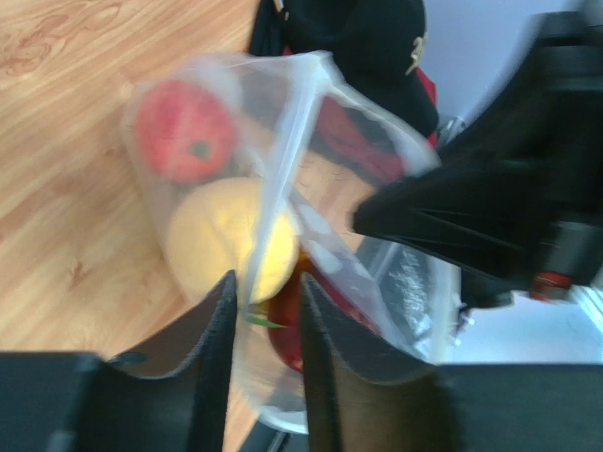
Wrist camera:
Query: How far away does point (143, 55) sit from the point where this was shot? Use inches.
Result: 15.4 in.
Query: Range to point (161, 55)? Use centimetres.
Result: Its depth is about 40.2 cm.
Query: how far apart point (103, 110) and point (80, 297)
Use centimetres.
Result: About 16.8 cm.
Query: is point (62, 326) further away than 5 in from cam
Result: Yep
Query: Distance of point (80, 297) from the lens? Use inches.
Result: Point (80, 297) sits about 12.1 in away.
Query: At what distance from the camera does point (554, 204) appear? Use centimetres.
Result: I'd say 15.3 cm.
